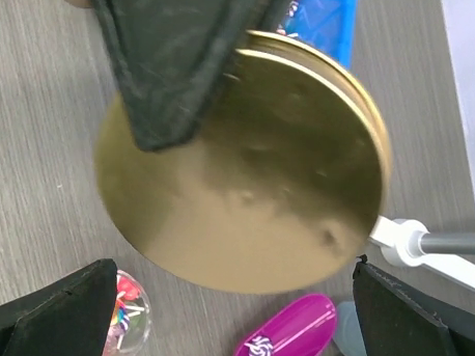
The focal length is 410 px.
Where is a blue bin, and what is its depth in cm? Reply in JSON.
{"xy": [320, 18], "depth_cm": 39.1}
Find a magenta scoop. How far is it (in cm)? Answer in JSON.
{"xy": [291, 339], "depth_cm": 40.8}
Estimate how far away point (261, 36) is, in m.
0.093
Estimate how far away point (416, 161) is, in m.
0.524
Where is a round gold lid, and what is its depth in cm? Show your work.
Pixel: (258, 208)
Edges: (123, 234), (377, 112)
Span in pixels = √((377 - 123)² + (234 - 112)²) = 282 px
Physical span ≈ 8.2 cm
Depth = focal length × physical span / span in pixels = 410 × 8.2 / 282 = 11.9 cm
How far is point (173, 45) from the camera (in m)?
0.084
